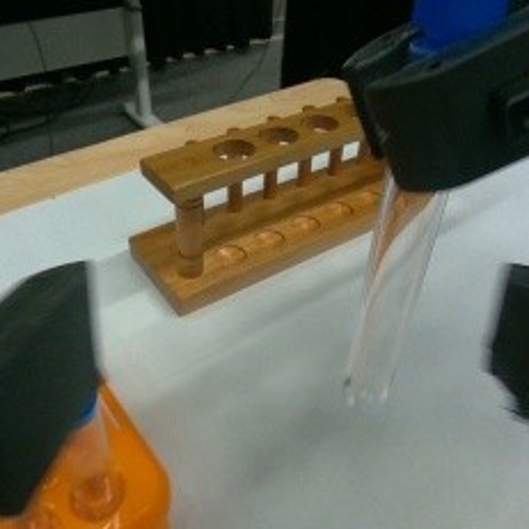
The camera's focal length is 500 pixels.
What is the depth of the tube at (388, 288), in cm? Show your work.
True span ~ 1.3 cm
Endpoints: (366, 284), (418, 295)
Span in the image = sqrt((418 - 366)**2 + (295 - 284)**2) = 53 px
Depth = focal length * true span / span in the image = 500 * 1.3 / 53 = 12.3 cm
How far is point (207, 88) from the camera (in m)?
2.15
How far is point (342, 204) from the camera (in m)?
0.35
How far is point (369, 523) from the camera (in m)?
0.20
